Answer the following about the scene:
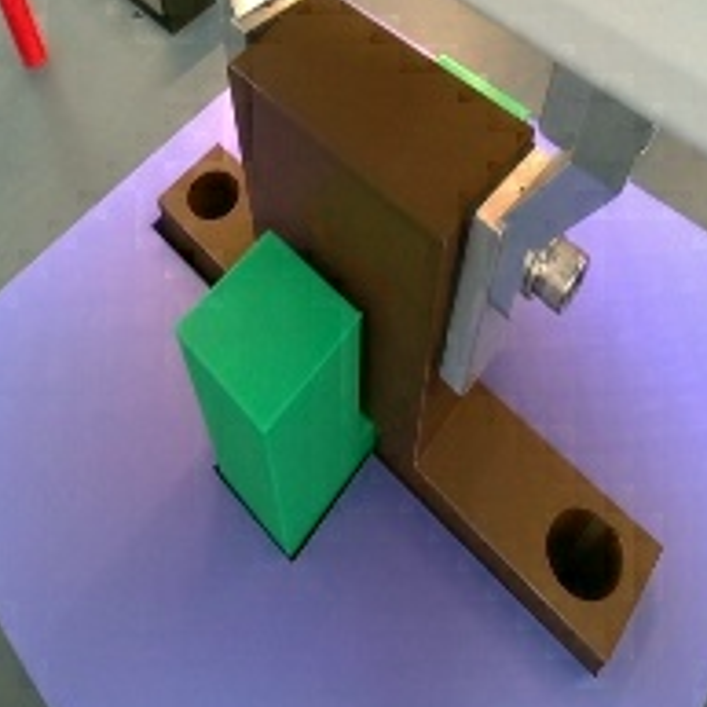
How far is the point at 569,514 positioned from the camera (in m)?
0.17

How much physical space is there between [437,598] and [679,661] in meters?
0.06

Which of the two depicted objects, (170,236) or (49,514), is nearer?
(49,514)

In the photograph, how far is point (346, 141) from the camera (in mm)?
125

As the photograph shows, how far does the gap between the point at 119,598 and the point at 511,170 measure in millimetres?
130

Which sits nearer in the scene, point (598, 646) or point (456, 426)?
point (598, 646)

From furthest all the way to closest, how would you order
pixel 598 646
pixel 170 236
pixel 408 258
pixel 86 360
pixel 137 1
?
pixel 137 1 → pixel 170 236 → pixel 86 360 → pixel 598 646 → pixel 408 258

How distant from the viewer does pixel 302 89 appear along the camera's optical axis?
0.13m

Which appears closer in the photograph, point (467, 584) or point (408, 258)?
point (408, 258)

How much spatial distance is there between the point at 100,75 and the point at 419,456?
0.926 feet

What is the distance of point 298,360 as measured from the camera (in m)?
0.12

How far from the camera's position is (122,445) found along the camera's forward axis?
0.17 metres

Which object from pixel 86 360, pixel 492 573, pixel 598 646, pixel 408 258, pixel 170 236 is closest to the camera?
pixel 408 258

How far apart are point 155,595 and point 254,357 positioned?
0.07 metres

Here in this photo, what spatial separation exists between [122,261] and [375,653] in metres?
0.14

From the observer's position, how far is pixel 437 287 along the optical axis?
11.9 centimetres

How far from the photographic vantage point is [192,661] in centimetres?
14.8

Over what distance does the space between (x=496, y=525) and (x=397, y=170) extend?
0.08 meters

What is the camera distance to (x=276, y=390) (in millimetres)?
121

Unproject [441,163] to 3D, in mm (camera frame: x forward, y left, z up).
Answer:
(122, -18, 30)

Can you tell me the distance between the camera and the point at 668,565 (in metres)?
0.16

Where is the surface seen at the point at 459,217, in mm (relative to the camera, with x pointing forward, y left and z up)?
(115, -21, 20)

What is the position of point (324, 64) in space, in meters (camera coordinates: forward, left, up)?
(0.137, 0.007, 0.052)
